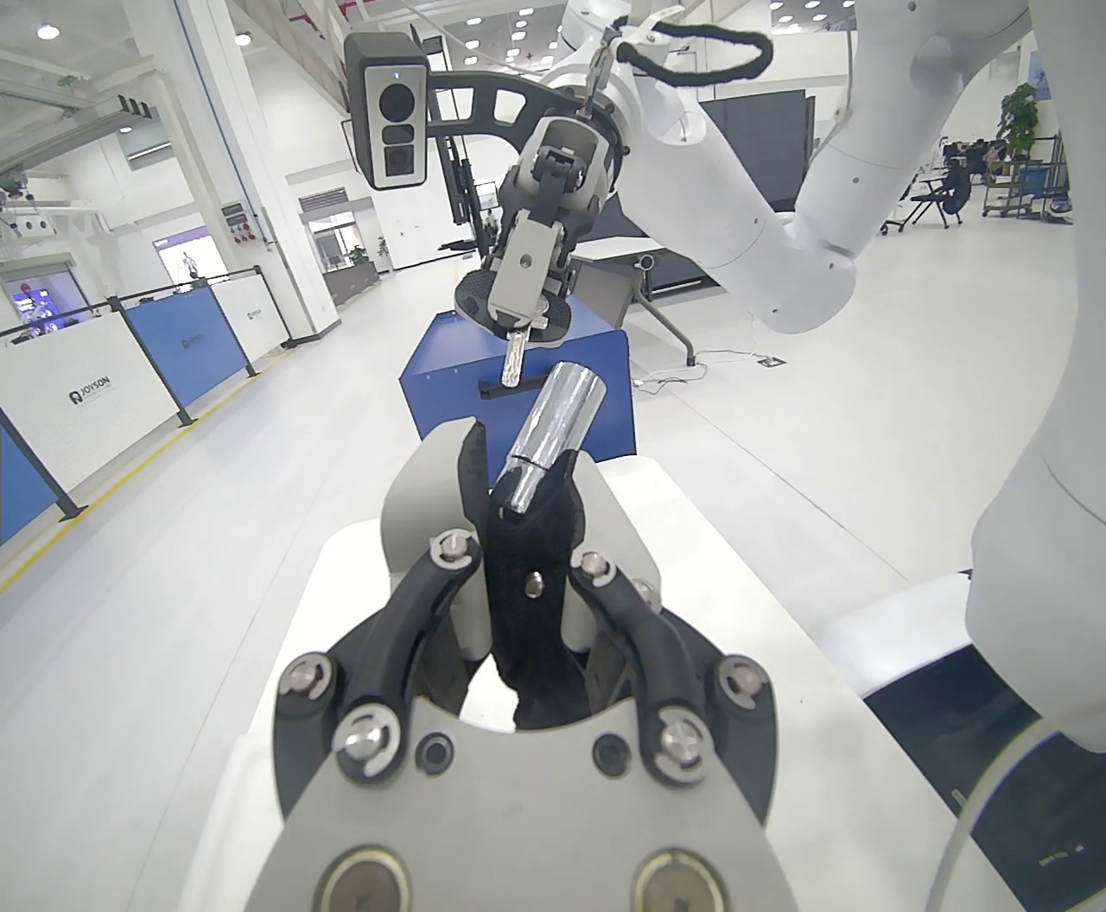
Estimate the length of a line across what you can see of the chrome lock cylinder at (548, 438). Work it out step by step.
Real span ~ 1.7 cm
Endpoints: (523, 425), (570, 449)
Apparent span = sqrt((570 - 523)**2 + (449 - 425)**2) = 53 px
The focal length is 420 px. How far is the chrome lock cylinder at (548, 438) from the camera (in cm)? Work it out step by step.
Depth = focal length * real span / apparent span = 420 * 1.7 / 53 = 13.5 cm
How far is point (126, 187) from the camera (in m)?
4.639
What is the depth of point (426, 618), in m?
0.078
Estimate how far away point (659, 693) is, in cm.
6.5
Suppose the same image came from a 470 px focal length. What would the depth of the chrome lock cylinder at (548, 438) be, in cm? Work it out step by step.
Depth = focal length * real span / apparent span = 470 * 1.7 / 53 = 15.1 cm
